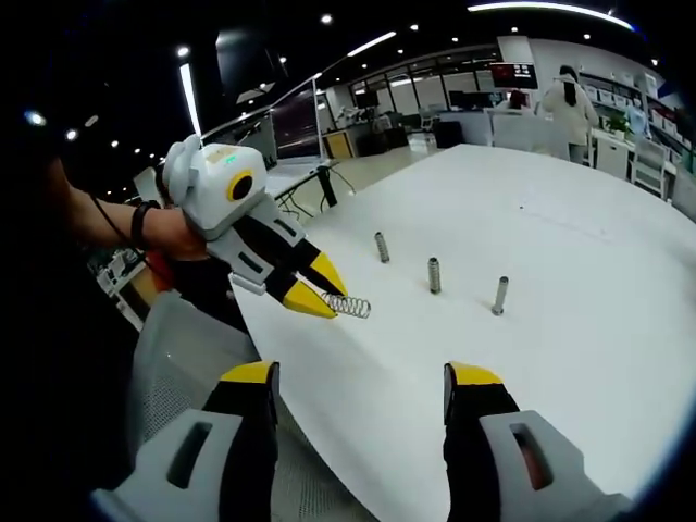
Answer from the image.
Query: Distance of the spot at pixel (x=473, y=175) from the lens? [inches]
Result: 24.4
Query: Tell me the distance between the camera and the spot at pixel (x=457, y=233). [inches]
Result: 16.2
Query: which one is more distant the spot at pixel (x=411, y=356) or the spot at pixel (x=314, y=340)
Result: spot at pixel (x=314, y=340)
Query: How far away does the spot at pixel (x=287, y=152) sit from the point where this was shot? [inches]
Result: 26.8
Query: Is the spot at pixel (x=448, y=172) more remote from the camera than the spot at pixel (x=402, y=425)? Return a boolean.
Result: true
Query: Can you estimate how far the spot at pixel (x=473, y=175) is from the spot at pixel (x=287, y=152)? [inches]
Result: 24.0
